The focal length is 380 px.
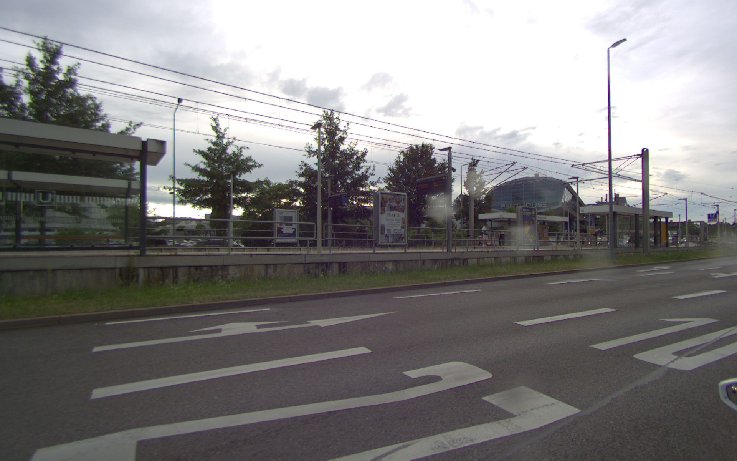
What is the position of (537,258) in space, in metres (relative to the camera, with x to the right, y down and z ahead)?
(8.36, 1.24, 19.05)

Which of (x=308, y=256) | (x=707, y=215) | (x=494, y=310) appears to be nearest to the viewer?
(x=494, y=310)

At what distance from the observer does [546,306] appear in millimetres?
8064

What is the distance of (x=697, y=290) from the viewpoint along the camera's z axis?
34.8 feet

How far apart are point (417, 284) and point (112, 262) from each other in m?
7.61

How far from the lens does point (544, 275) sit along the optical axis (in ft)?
45.9

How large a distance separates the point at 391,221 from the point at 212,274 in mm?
6405

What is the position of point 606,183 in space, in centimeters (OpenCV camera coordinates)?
(1276, -260, 2053)

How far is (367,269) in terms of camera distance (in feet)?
41.3

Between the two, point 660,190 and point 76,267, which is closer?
point 76,267

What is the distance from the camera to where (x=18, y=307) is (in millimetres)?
6450

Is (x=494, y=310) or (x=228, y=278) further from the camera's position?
(x=228, y=278)

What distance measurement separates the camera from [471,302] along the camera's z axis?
27.1 ft

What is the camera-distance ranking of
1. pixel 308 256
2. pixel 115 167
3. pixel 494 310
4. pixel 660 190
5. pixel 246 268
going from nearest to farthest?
pixel 494 310, pixel 246 268, pixel 308 256, pixel 115 167, pixel 660 190

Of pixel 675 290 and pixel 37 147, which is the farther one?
pixel 675 290

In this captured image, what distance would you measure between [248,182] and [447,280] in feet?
77.7

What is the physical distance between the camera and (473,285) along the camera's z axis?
1090cm

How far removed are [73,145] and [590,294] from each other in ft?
42.4

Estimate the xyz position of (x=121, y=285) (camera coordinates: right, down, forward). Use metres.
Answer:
(-5.71, 1.15, 8.63)

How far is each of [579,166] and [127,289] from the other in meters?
30.2

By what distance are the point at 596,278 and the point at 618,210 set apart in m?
15.6

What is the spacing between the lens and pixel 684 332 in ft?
19.8

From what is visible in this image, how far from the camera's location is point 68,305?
6.88 meters
